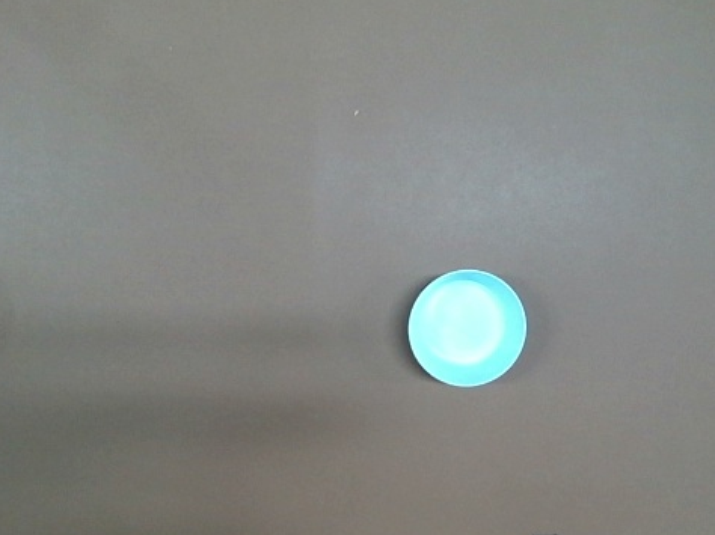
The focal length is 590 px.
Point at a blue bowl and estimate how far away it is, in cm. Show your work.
Location: (466, 318)
Opposite edges: (409, 328), (525, 328)
Size in the image = 525 - 409 = 116 px
Real size ≈ 12.1 cm
Distance = focal length * real size / size in the image = 590 * 12.1 / 116 = 61.5 cm
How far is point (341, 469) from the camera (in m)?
0.660
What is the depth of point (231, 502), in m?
0.660
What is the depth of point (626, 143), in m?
0.608
